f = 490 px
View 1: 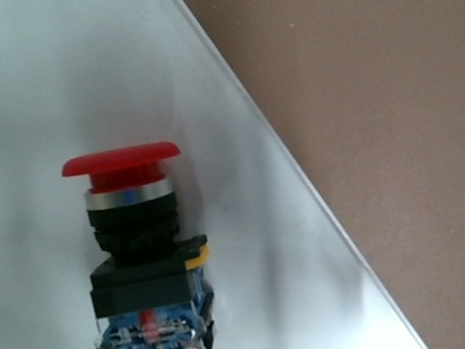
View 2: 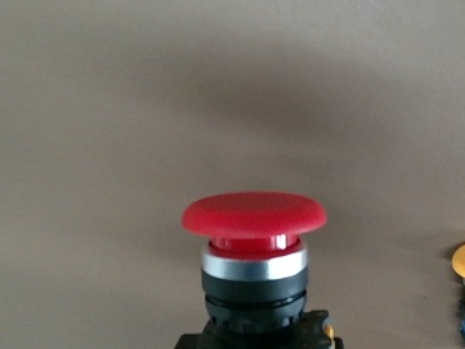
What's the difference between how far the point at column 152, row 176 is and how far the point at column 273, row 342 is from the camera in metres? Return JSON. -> {"answer_m": 0.160}
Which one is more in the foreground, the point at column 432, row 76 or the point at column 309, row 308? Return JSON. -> {"answer": "point at column 432, row 76"}
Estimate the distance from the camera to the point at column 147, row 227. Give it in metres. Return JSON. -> {"answer_m": 0.304}
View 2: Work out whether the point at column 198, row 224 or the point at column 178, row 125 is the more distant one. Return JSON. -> {"answer": "point at column 178, row 125"}
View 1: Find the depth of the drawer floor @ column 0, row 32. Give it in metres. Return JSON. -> {"answer_m": 0.196}
